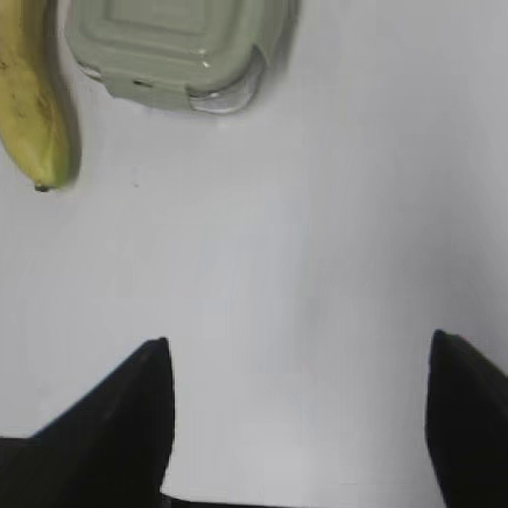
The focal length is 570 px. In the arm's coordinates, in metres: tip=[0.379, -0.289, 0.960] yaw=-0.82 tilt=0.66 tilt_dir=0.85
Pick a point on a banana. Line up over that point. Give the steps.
Banana: at (22, 93)
Spot straight below the gripper: (319, 386)
Gap right in the picture ≈ -0.160 m
Gap up in the picture ≈ 0.157 m
Picture right, in the arm's axes = (cos(yaw), sin(yaw)) = (cos(-0.82), sin(-0.82)) = (0.682, -0.731)
Picture up, in the arm's axes = (-sin(yaw), cos(yaw)) = (0.731, 0.682)
Move = gap right × picture right + gap up × picture up = -0.160 × (0.682, -0.731) + 0.157 × (0.731, 0.682) = (0.006, 0.224) m
Target = tip + move = (0.379, -0.289) + (0.006, 0.224) = (0.385, -0.065) m
Distance to move = √(0.006² + 0.224²) = 0.224 m
Lined up to begin with (within 0.02 m)? 0.224 ≥ 0.02, so no
